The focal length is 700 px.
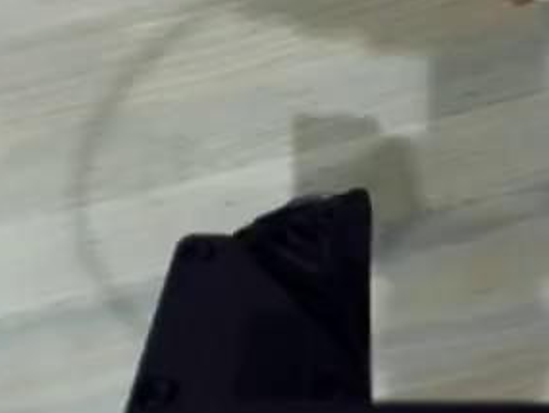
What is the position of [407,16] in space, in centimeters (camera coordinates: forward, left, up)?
(34.6, -6.7, 9.6)

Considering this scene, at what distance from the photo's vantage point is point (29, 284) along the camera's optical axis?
0.40 metres

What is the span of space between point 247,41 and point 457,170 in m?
0.13

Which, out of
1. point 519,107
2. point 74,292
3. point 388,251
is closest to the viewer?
point 519,107

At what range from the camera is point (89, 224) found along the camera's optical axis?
391 mm

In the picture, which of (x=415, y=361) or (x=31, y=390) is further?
(x=31, y=390)

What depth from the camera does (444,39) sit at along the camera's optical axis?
13.64 inches

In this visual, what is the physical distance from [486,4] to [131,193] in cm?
20.9

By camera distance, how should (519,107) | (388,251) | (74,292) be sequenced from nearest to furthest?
1. (519,107)
2. (388,251)
3. (74,292)

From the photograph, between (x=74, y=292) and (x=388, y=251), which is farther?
(x=74, y=292)

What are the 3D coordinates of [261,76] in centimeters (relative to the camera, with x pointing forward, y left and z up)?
(36.3, 0.6, 6.7)

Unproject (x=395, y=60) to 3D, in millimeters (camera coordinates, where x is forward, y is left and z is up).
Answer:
(352, -62, 75)

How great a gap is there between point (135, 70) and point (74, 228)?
9.1cm

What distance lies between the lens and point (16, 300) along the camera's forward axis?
406 mm

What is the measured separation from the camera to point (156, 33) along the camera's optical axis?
1.198 ft

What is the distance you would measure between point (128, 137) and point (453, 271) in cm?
18.6

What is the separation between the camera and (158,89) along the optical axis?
37.1 centimetres

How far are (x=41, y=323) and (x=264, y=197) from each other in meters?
0.14

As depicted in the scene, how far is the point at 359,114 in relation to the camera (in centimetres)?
36.0

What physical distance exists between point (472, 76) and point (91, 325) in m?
0.24

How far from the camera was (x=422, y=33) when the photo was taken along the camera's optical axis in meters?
0.35

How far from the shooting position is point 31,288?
0.40 meters
